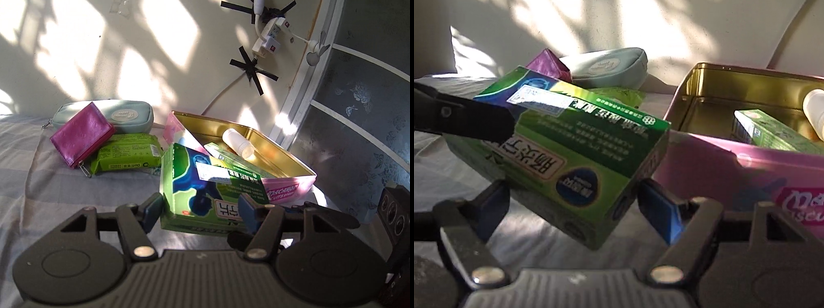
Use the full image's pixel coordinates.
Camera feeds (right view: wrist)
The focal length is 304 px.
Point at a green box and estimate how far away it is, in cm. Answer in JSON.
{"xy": [570, 152], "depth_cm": 13.8}
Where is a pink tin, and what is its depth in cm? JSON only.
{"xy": [773, 173], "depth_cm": 17.2}
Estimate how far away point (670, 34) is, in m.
0.50
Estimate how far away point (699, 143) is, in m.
0.19
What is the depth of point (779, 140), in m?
0.26
